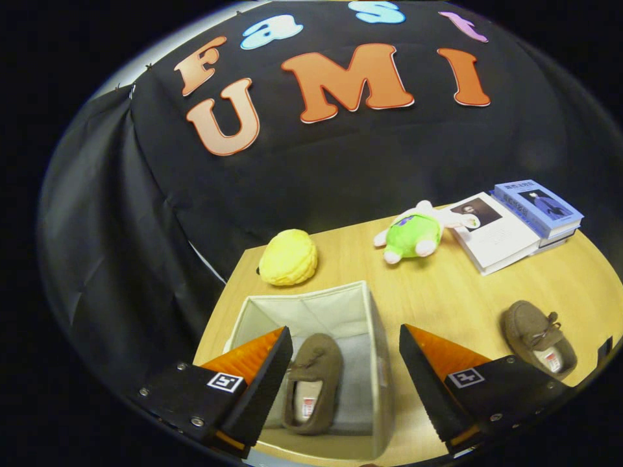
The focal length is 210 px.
Q: How long would a straight line from the spot at (197, 236) to the wooden table at (442, 292) be, in millimetres? Just the number.
A: 1011
Q: which is nearer, the wooden table at (442, 292) or the yellow plush ball at (289, 258)
A: wooden table
Q: Can you tell if the spot at (436, 267) is more than 700 millimetres away from the camera? True or false?
A: False
Q: Pick the nearer of the spot at (296, 299) and the spot at (495, 134).
A: spot at (296, 299)
